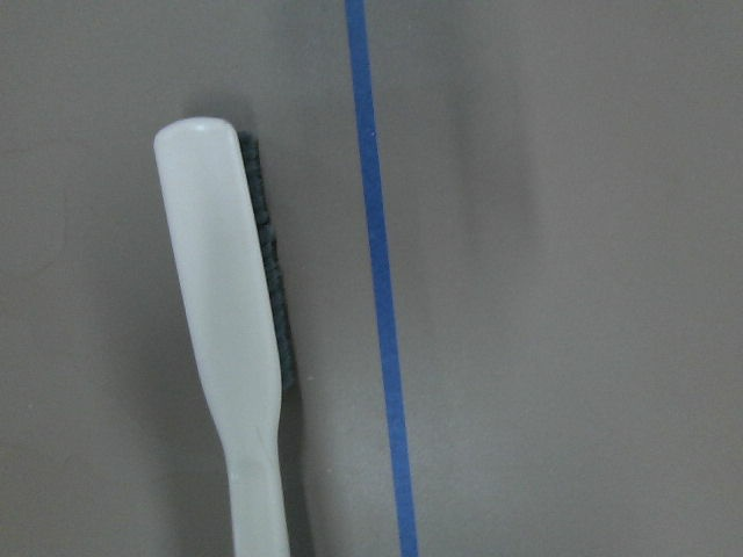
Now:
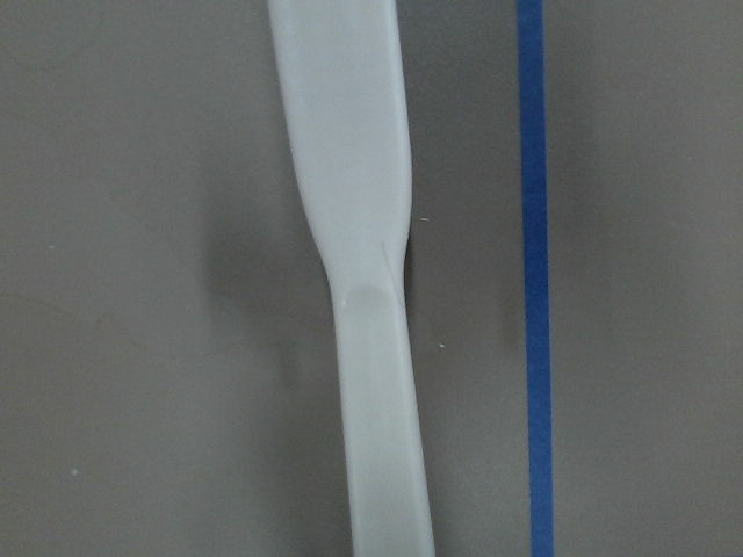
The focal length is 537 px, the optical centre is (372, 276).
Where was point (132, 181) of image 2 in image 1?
[90, 355]
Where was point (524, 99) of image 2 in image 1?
[378, 290]
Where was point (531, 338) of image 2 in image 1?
[394, 463]
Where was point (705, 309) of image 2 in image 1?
[521, 437]
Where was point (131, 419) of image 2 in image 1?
[92, 535]
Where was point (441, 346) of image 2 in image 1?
[328, 471]
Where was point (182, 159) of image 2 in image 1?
[127, 338]
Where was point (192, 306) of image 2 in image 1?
[137, 447]
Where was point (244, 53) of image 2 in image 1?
[172, 262]
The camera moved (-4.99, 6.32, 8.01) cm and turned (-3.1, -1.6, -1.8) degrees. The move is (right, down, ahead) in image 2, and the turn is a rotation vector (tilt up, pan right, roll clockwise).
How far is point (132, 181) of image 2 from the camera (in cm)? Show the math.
In image 1: (90, 355)
Lens distortion: small
Without the rotation = (90, 355) rotated by (3.1, 1.6, 1.8) degrees = (109, 316)
Disparity in y = 316 - 181 = 135 px
Pixels from centre = 316 - 276 = 40 px
Depth = (focal length * move down - pixels from centre * move ahead) / disparity = (537 * 6.32 - 40 * 8.01) / 135 = (3393.84 - 320.4) / 135 = 3073.44 / 135 = 22.8 cm
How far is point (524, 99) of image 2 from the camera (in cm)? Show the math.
In image 1: (378, 290)
Lens distortion: small
Without the rotation = (378, 290) rotated by (3.1, 1.6, 1.8) degrees = (393, 261)
Disparity in y = 261 - 99 = 162 px
Pixels from centre = 261 - 276 = -15 px
Depth = (focal length * move down - pixels from centre * move ahead) / disparity = (537 * 6.32 - (-15) * 8.01) / 162 = (3393.84 - (-120.15)) / 162 = 3513.99 / 162 = 21.7 cm
